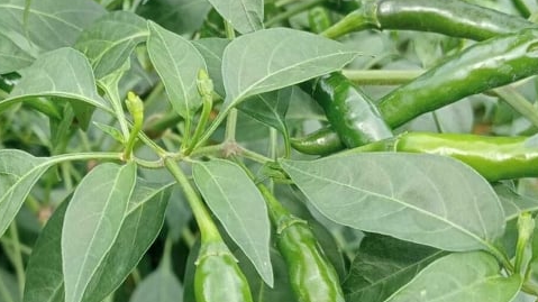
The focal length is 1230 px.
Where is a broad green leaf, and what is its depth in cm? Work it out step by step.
Pixel: (404, 198)
Endpoints: (285, 171), (503, 218)
Size in pixels = √((503 − 285)² + (218 − 171)²) = 223 px
Actual size ≈ 7.5 cm
Distance = focal length × actual size / size in pixels = 1230 × 7.5 / 223 = 41.4 cm
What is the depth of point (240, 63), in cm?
44.2
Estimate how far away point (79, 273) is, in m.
0.396
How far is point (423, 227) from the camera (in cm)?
41.4
